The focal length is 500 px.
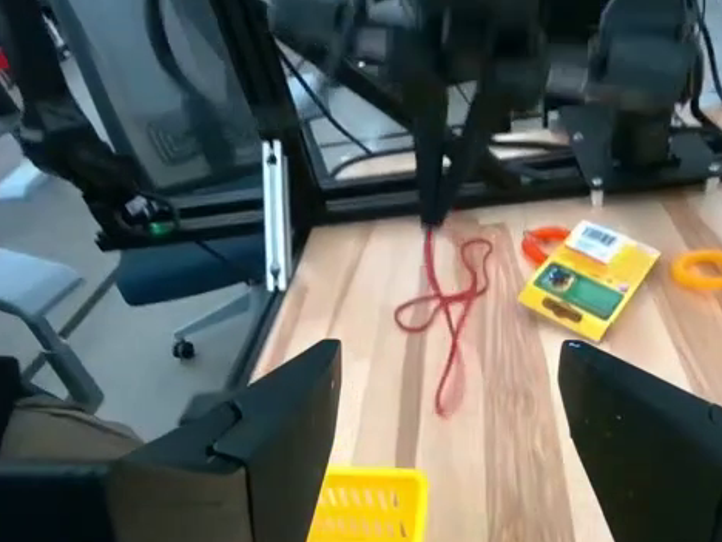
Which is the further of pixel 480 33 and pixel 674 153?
pixel 674 153

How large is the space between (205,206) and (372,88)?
11.16 inches

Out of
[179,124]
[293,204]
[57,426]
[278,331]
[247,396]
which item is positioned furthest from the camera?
[179,124]

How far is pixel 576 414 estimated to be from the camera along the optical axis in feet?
0.304

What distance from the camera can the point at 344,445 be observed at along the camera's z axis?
34.0 centimetres

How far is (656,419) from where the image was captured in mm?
67

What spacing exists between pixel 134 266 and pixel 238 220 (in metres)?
0.766

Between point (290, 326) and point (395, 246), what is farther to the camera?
point (395, 246)

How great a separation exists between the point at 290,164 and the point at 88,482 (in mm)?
516

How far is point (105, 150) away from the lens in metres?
0.587

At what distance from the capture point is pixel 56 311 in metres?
2.225

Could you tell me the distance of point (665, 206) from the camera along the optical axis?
454mm

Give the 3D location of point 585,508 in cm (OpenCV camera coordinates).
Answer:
(12.4, 13.2, 26.6)

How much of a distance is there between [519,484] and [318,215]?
0.369 m

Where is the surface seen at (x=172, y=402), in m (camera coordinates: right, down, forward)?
(-0.586, 0.410, 1.613)

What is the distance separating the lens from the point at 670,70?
20.4 cm

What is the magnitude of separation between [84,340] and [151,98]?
1040mm

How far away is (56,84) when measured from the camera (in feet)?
1.814

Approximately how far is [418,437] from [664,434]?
0.278 meters

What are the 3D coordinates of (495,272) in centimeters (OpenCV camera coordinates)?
(12.1, 0.1, 44.1)

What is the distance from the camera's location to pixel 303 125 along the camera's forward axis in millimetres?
528

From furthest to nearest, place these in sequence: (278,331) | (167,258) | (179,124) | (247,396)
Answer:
(179,124), (167,258), (278,331), (247,396)

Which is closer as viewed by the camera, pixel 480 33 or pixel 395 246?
pixel 480 33
